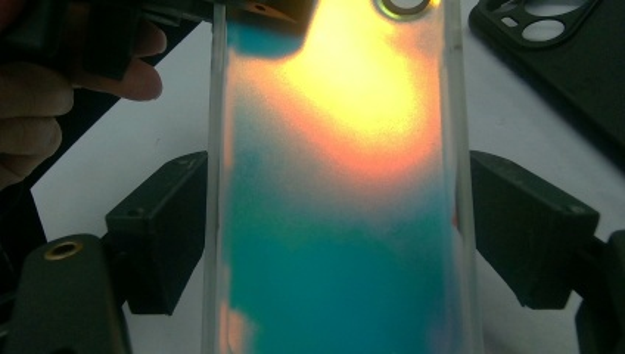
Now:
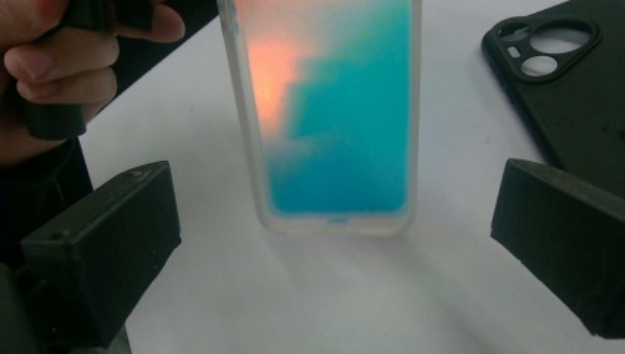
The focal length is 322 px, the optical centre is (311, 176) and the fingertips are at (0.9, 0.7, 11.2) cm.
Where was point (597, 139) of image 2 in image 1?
out of view
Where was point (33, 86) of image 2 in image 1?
out of view
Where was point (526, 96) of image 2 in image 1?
[537, 64]
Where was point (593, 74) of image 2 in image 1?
[610, 28]
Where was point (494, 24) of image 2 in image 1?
[479, 0]
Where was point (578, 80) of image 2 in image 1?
[593, 37]
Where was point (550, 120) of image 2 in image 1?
[575, 84]
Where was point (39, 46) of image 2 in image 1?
out of view
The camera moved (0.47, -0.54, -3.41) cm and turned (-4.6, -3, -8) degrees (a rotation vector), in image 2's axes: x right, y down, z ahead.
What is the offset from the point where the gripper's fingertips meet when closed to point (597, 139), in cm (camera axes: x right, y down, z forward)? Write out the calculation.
Match in image 1: out of view, so can't triangulate
Estimated depth ≈ 15.2 cm
Right of the camera ≈ 13.7 cm
Down from the camera ≈ -1.8 cm
Offset = (right, down, depth) − fingertips = (13.7, -1.8, 15.2) − (0.9, 0.7, 11.2) = (12.8, -2.5, 4.0) cm
If I closed now, would that point be between the fingertips? no
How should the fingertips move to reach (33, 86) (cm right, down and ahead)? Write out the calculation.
Match in image 1: out of view, so can't triangulate
Estimated depth ≈ 14.6 cm
Right of the camera ≈ -12.8 cm
Down from the camera ≈ -4.2 cm
Offset = (right, down, depth) − fingertips = (-12.8, -4.2, 14.6) − (0.9, 0.7, 11.2) = (-13.7, -4.9, 3.4) cm
If I closed now, would that point be between the fingertips? no
